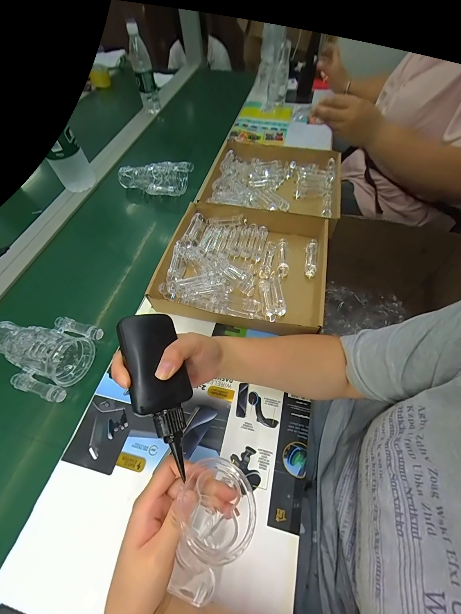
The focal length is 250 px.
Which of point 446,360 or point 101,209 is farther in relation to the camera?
point 101,209

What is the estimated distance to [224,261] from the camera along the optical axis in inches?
20.40

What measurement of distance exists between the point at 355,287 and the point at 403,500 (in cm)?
80.4

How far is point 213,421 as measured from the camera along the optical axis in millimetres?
384

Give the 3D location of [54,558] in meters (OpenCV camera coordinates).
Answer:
(-0.212, 0.304, 0.305)

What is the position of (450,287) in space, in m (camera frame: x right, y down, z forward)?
(0.704, -0.061, 0.810)

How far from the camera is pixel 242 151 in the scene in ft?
2.501

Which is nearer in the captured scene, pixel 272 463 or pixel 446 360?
pixel 446 360

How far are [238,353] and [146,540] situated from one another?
0.621 ft

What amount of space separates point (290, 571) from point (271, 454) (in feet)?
0.391

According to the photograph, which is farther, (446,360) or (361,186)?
(361,186)

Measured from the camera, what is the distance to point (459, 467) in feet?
0.696

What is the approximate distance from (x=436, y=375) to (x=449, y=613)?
0.572 feet

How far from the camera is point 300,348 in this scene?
36.0cm

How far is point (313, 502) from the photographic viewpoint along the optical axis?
441mm

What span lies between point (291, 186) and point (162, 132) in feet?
2.228

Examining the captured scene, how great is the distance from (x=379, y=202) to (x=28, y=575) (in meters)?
1.055

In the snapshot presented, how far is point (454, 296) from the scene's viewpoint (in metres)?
0.833

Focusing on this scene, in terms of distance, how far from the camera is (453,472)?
0.215 meters

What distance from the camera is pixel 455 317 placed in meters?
0.243

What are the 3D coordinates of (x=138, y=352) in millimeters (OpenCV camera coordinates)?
(-83, 41, 229)

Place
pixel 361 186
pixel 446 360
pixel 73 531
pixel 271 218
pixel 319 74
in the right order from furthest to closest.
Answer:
pixel 319 74 > pixel 361 186 > pixel 271 218 > pixel 73 531 > pixel 446 360

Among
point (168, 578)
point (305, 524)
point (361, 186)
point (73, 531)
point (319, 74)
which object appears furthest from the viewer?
point (319, 74)
